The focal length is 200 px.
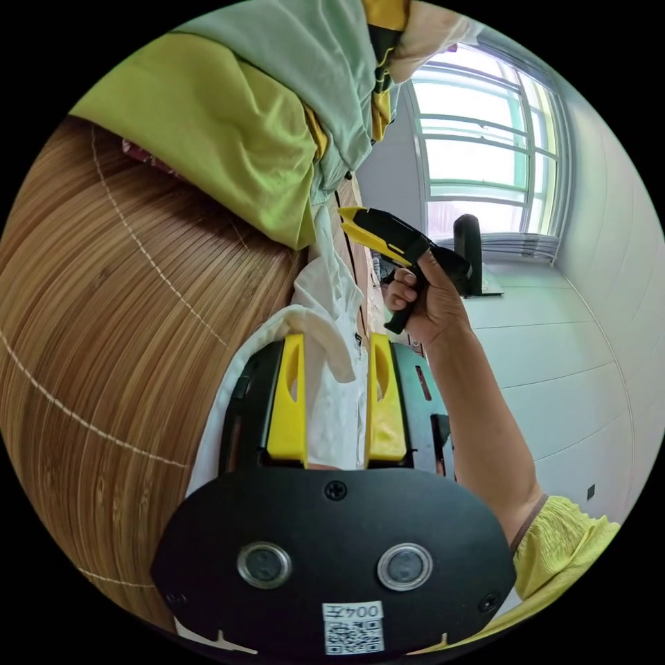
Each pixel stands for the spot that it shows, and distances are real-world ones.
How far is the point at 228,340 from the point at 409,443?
0.410ft

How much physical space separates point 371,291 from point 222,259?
1335 millimetres

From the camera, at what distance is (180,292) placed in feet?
0.287

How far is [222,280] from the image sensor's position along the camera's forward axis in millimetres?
121

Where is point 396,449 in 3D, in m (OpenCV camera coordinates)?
(0.022, 0.040, 0.062)

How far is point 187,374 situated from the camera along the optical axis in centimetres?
8.9

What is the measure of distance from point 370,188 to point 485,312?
1885 millimetres

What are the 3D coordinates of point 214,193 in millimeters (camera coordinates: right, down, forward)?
(-81, -97, 93)

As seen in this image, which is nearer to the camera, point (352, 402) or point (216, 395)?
point (216, 395)

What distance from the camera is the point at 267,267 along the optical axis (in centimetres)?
17.8

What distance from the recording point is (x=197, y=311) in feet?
0.325

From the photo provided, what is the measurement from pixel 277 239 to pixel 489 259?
327.6 centimetres

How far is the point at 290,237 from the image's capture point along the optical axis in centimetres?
19.4

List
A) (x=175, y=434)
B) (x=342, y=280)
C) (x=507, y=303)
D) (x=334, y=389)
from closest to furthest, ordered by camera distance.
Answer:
(x=175, y=434) < (x=334, y=389) < (x=342, y=280) < (x=507, y=303)

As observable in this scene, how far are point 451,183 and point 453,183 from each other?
2.5 cm

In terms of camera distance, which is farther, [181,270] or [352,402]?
[352,402]

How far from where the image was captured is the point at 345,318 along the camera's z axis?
0.476m

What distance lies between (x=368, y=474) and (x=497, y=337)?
2198 millimetres

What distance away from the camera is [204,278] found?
0.105 metres

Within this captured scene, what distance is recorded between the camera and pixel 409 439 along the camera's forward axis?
6.5 cm

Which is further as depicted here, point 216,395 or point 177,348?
point 216,395

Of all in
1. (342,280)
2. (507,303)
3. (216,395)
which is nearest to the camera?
(216,395)

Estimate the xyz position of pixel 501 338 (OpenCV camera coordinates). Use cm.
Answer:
(164.7, -0.7, 154.1)
